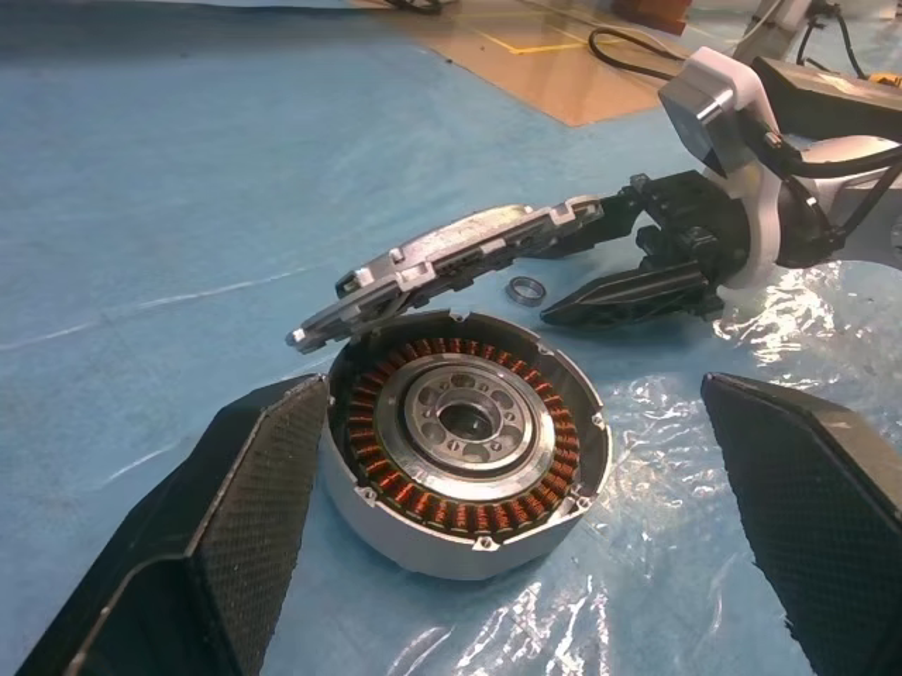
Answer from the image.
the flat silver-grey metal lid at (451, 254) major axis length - 9 cm
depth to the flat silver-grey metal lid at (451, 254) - 14 cm
